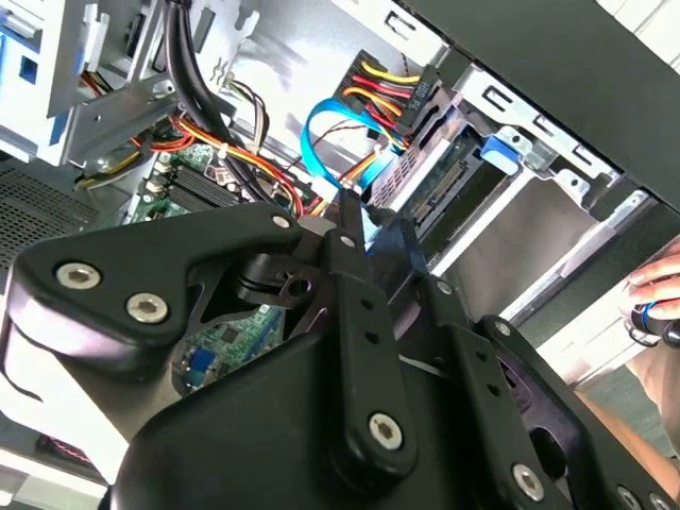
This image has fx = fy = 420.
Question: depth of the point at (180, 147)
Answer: Its depth is about 313 millimetres.

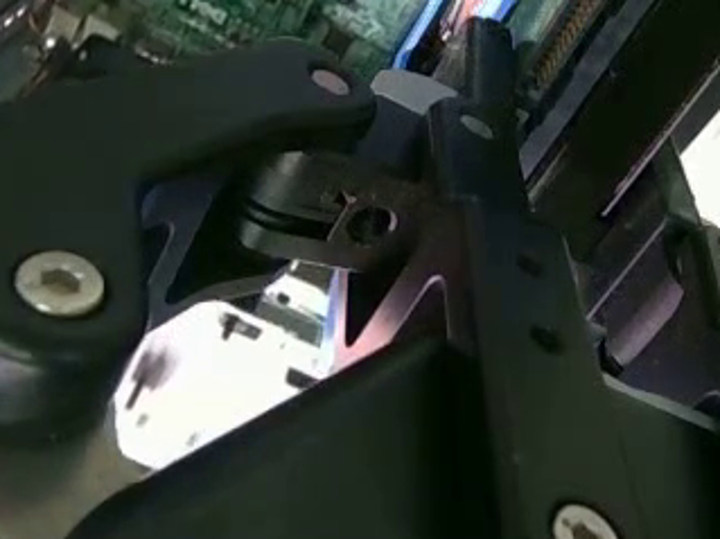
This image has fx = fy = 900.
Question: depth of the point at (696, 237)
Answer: Its depth is about 127 millimetres.

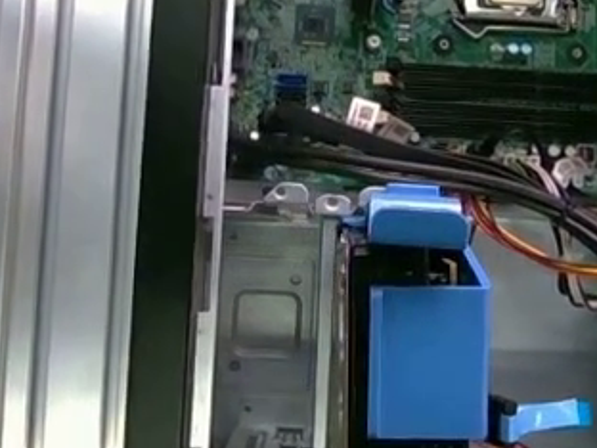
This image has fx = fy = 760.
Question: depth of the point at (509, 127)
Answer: Its depth is about 398 millimetres.

